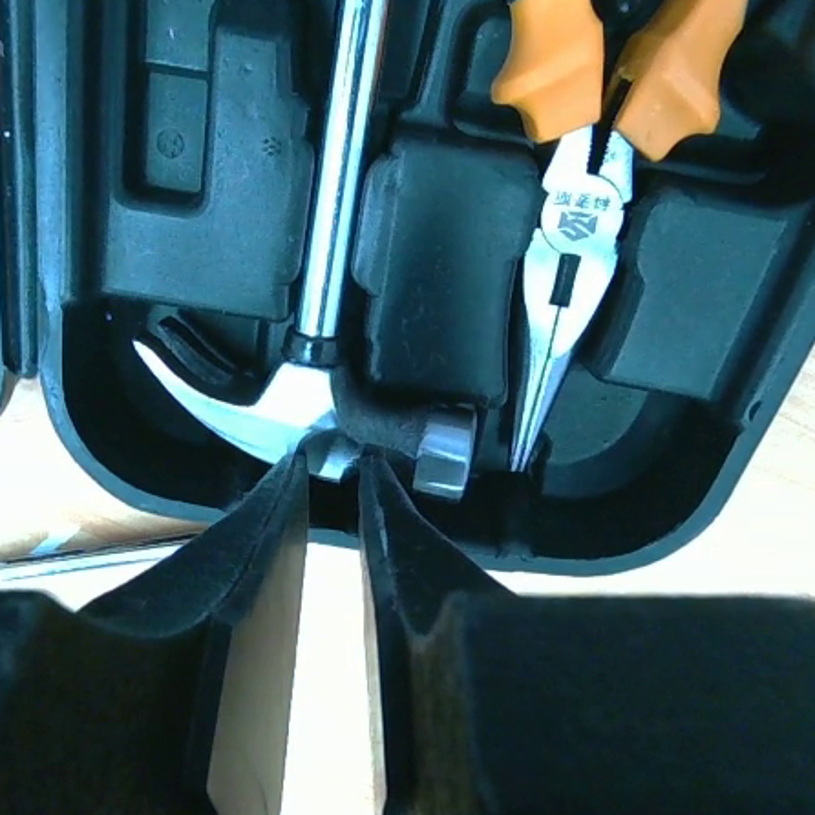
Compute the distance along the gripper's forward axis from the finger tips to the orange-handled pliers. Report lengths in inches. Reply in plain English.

To be level with the orange-handled pliers, the gripper must still advance 1.4 inches.

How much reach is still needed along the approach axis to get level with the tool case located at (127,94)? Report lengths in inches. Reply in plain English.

For the fingertips to be even with the tool case, the arm must advance 1.7 inches.

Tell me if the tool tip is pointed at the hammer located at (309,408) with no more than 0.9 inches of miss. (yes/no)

yes

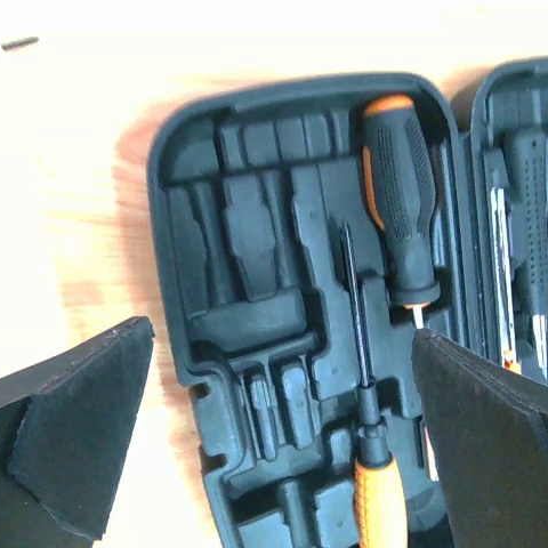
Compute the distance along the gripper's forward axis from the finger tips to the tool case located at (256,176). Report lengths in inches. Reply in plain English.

To be level with the tool case, the gripper must still advance 2.7 inches.

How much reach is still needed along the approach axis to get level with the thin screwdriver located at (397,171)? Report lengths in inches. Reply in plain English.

For the fingertips to be even with the thin screwdriver located at (397,171), the arm must advance 3.3 inches.

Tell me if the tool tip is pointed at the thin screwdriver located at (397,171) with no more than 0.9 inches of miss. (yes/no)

no

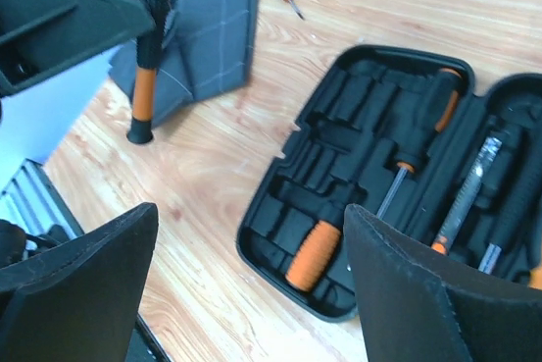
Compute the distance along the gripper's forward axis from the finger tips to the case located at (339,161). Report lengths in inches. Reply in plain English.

To be level with the case located at (339,161), the gripper must still advance 6.1 inches.

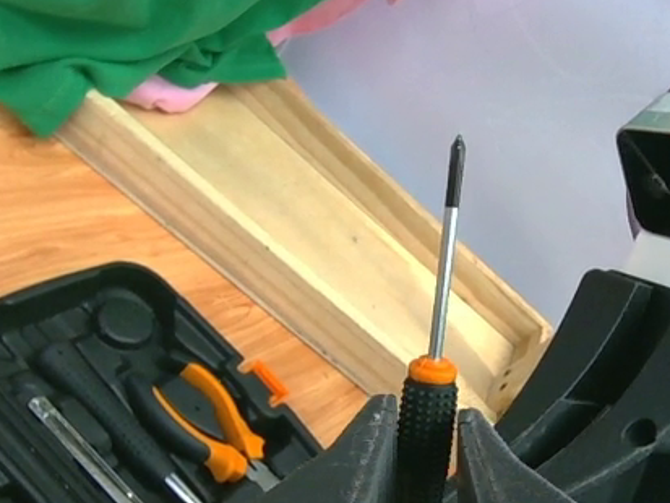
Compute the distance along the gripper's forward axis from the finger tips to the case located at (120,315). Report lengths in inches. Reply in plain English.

To be level with the case, the gripper must still advance 7.6 inches.

